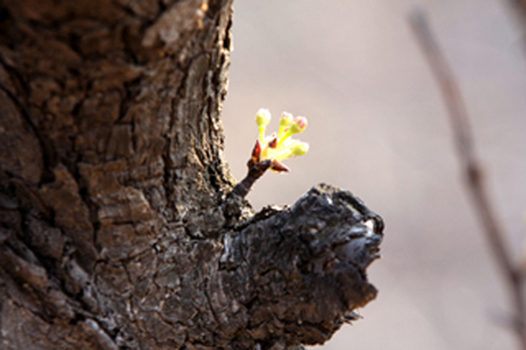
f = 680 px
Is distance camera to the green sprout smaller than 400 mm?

yep

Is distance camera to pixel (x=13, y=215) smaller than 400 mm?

yep

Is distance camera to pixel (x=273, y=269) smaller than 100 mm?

nope

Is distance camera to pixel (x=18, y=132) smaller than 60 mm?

nope

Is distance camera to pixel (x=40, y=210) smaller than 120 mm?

nope

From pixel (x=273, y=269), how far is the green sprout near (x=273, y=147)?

approx. 36 mm

